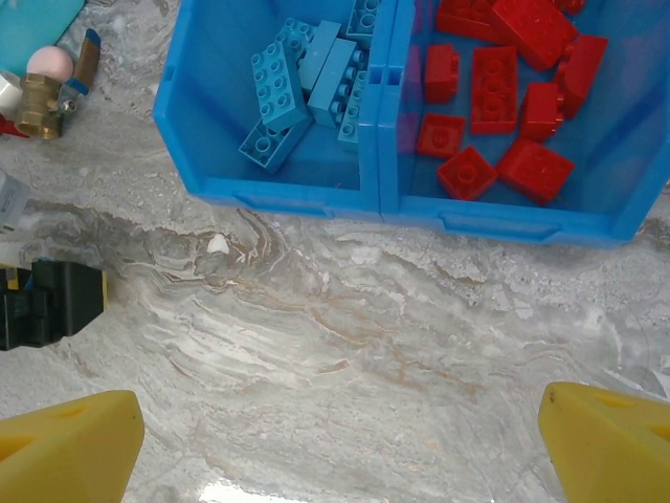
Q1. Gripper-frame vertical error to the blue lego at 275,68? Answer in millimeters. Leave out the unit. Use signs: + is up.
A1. 66

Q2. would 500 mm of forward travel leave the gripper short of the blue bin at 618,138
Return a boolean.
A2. false

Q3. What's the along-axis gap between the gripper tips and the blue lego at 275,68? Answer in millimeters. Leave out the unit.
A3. 294

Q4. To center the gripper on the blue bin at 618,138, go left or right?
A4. right

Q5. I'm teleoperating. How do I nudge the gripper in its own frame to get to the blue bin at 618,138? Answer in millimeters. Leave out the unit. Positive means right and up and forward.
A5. 175, 28, 187

